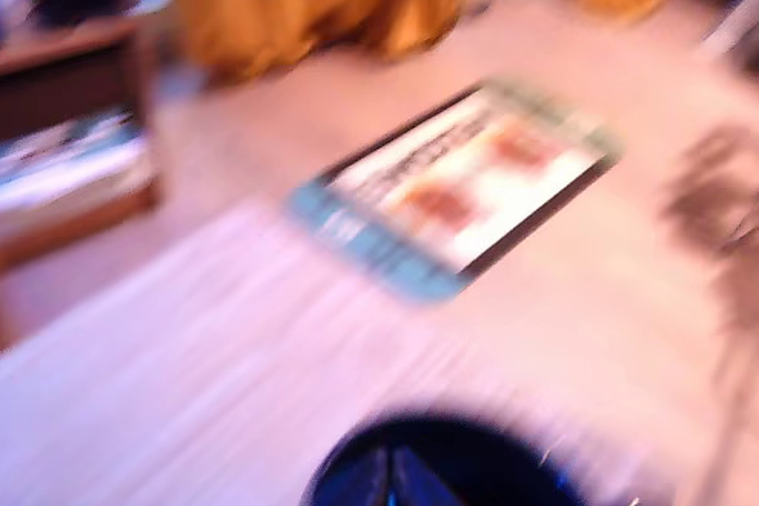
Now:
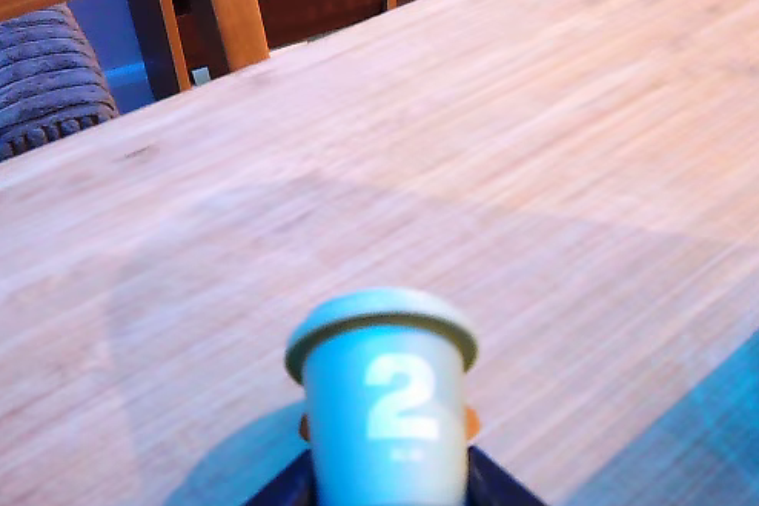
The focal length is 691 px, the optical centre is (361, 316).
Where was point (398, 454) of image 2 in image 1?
out of view
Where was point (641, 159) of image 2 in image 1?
[235, 462]
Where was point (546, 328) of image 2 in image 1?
out of view
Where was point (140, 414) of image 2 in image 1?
out of view
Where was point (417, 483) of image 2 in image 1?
out of view
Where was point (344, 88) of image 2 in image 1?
[17, 414]
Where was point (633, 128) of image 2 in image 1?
[235, 430]
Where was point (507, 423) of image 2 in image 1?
out of view
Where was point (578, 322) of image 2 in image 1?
out of view
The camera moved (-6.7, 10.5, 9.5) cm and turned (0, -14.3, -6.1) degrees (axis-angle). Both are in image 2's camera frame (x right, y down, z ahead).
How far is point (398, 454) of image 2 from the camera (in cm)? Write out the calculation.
Match in image 1: out of view, so can't triangulate
Depth by eye ≈ 10.5 cm
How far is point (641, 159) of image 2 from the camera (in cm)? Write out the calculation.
Match in image 1: (235, 462)
Lens distortion: small
Without the rotation = (235, 462) rotated by (0, 14.3, 6.1) degrees = (394, 455)
Shift in y = 455 − 159 = 296 px
Pixels from centre = 455 − 316 = 139 px
Depth = (focal length × move down − pixels from centre × move ahead) ÷ shift = (691 × 10.5 − 139 × 9.5) ÷ 296 = (7255.5 − 1320.5) ÷ 296 = 5935 ÷ 296 = 20.1 cm
